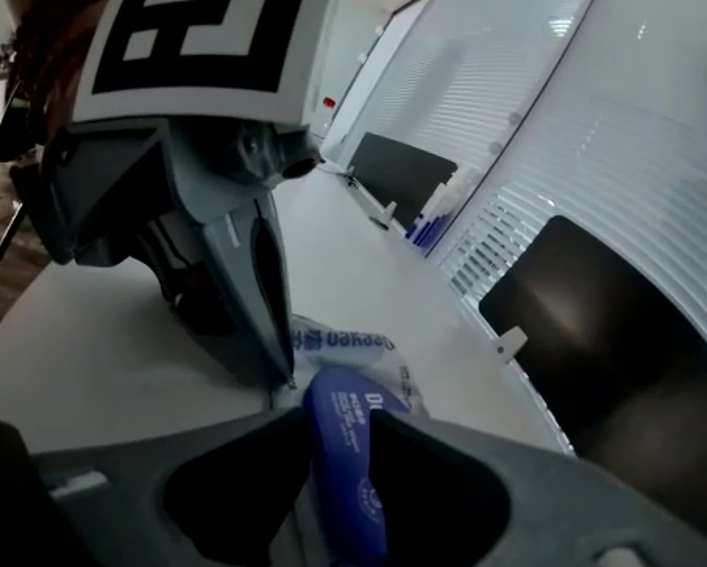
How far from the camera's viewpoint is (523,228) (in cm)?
40.8

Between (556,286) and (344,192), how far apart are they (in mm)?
635

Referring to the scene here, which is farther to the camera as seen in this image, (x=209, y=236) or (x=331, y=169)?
(x=331, y=169)

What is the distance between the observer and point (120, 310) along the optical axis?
114mm

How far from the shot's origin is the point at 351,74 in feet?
5.537

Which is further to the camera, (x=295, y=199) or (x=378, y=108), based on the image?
(x=378, y=108)

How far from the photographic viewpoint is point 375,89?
46.52 inches

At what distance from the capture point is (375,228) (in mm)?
578

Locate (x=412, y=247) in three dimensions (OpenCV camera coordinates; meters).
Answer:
(0.155, -0.094, 0.607)

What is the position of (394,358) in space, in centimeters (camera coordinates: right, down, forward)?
(3.3, 5.9, 18.2)

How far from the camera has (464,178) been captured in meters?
0.521

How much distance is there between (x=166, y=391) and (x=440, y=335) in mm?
308

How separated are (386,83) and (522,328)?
1396 millimetres

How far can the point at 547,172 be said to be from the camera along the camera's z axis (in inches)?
14.78

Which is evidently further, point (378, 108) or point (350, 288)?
point (378, 108)

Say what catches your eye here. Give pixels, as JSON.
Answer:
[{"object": "lid", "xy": [348, 469]}]

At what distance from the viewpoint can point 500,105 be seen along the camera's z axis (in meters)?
0.483

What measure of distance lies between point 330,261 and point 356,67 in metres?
2.299
